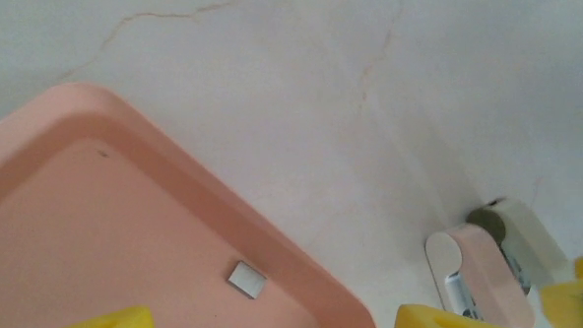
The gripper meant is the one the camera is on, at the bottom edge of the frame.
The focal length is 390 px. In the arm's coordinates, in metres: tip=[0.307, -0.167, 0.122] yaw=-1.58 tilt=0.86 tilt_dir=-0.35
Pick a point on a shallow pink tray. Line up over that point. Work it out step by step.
Shallow pink tray: at (87, 218)
Spot straight below the gripper: (195, 323)
Offset right in the image ≈ -0.054 m
Offset up in the image ≈ 0.047 m
Image right, in the arm's axes = (cos(yaw), sin(yaw)) = (cos(-1.58), sin(-1.58)) = (-0.009, -1.000)
Image up, in the arm's axes = (-sin(yaw), cos(yaw)) = (1.000, -0.009)
Move = offset right × image right + offset up × image up = -0.054 × (-0.009, -1.000) + 0.047 × (1.000, -0.009) = (0.047, 0.054) m
New position = tip + move = (0.307, -0.167) + (0.047, 0.054) = (0.354, -0.113) m
Length of the move = √(0.047² + 0.054²) = 0.072 m
Lined up before moving (within 0.02 m)? 0.072 ≥ 0.02, so no
